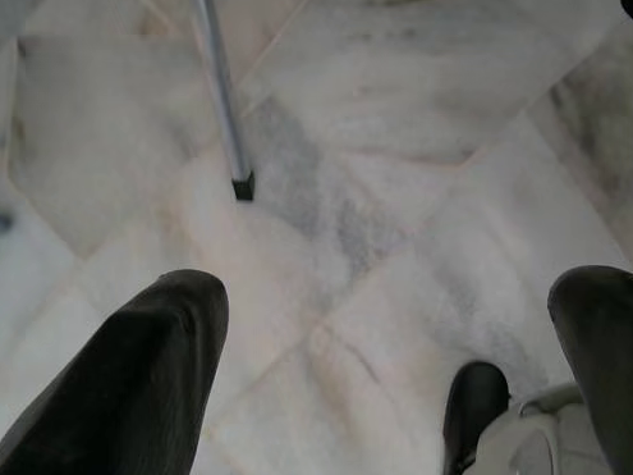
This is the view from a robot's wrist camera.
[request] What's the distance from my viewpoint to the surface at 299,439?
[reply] It's about 61.6 cm away.
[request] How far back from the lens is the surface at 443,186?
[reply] Roughly 64.0 cm.
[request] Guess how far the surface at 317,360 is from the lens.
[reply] Approximately 62.7 cm.
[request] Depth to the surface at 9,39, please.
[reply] Close to 76.7 cm.
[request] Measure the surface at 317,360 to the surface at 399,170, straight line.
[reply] It's about 25.5 cm.
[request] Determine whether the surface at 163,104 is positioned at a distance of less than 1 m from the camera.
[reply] yes
